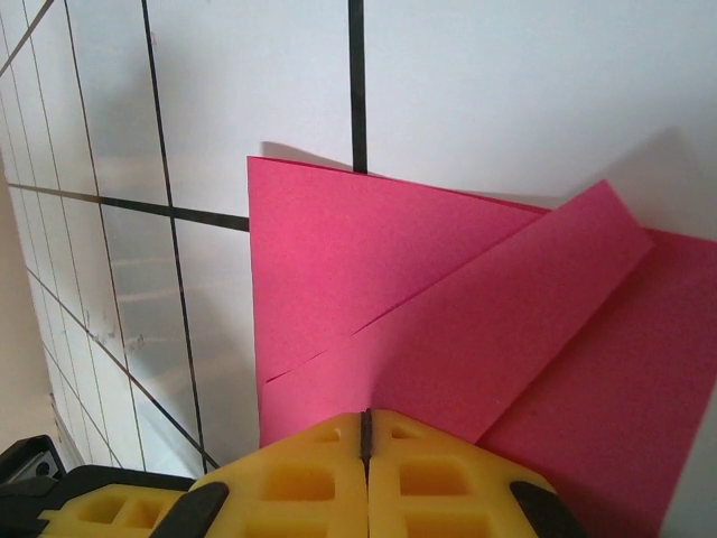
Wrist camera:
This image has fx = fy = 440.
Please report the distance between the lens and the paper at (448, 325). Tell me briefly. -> The estimated depth of the paper at (448, 325) from the camera is 7.4 centimetres.
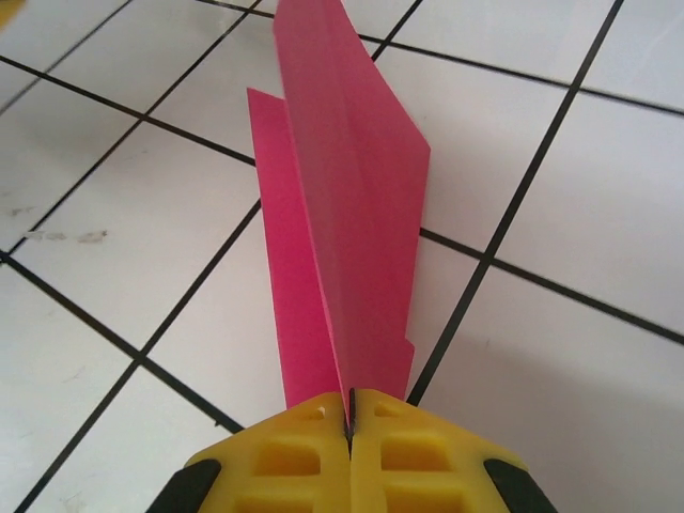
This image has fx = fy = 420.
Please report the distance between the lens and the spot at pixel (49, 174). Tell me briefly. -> The estimated depth of the spot at pixel (49, 174) from the camera is 22.6 centimetres.
